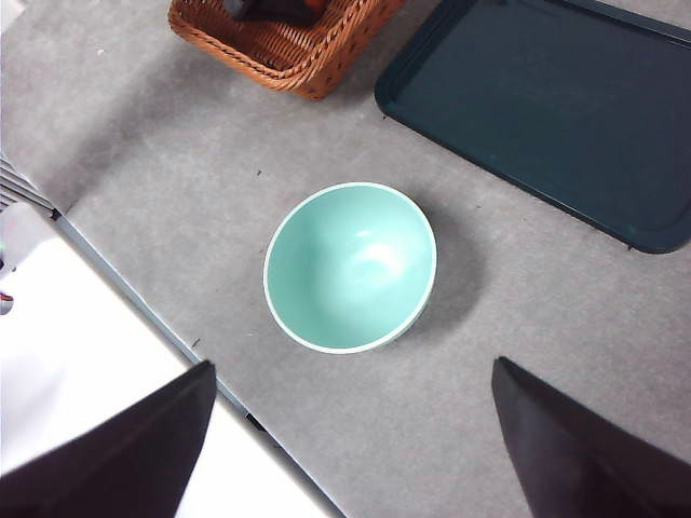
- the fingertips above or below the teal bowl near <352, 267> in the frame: Below.
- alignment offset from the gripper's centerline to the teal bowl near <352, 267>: 0.2 cm to the left, 7.3 cm down.
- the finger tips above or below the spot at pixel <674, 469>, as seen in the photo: Above.
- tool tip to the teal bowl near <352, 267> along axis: 24.8 cm.
